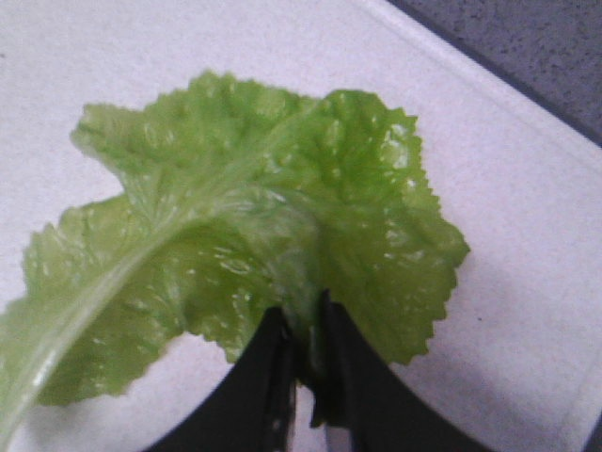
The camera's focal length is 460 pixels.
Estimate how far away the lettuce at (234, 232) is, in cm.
14.6
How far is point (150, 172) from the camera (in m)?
0.14
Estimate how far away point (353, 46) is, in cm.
18.6
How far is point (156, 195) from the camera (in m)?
0.14
